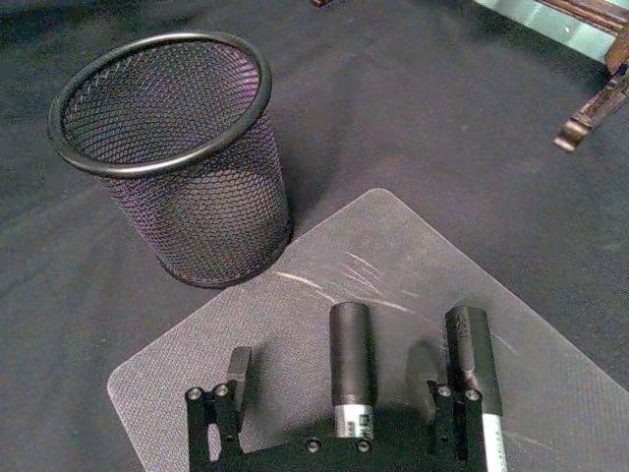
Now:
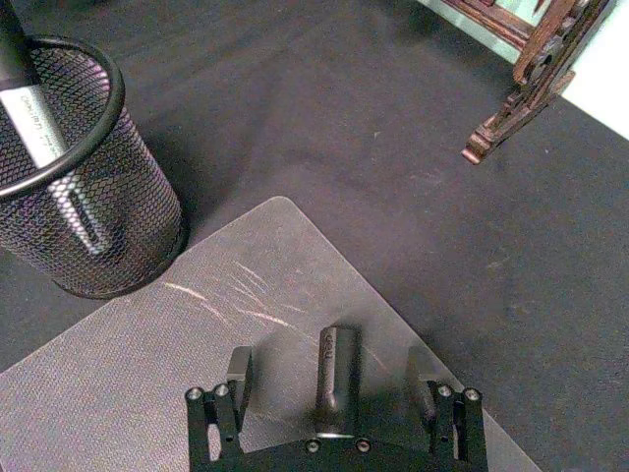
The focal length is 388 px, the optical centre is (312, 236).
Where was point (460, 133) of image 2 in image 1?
[548, 124]
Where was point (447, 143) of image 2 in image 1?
[537, 133]
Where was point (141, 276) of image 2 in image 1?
[254, 266]
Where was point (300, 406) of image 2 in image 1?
hidden
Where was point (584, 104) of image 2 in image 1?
out of view
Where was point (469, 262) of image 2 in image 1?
[582, 245]
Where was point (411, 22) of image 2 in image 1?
[480, 24]
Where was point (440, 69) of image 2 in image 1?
[518, 65]
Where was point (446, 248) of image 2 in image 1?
[556, 232]
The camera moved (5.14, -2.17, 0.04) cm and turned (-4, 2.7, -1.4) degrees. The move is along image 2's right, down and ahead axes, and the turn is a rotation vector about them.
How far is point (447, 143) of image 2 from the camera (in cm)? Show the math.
Same point in image 1: (537, 133)
Lens distortion: small
Without the rotation = (537, 133) rotated by (4, -2.7, 1.4) degrees = (520, 112)
Disparity in x = 520 − 447 = 73 px
Pixels from centre = 520 − 312 = 208 px
Depth = (focal length × move right − pixels from centre × move ahead) / disparity = (388 × 5.14 − 208 × 0.04) / 73 = (1994.32 − 8.32) / 73 = 1986 / 73 = 27.2 cm
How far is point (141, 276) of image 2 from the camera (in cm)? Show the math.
Same point in image 1: (254, 266)
Lens distortion: small
Without the rotation = (254, 266) rotated by (4, -2.7, 1.4) degrees = (235, 237)
Disparity in x = 235 − 141 = 94 px
Pixels from centre = 235 − 312 = -77 px
Depth = (focal length × move right − pixels from centre × move ahead) / disparity = (388 × 5.14 − (-77) × 0.04) / 94 = (1994.32 − (-3.08)) / 94 = 1997.4 / 94 = 21.2 cm
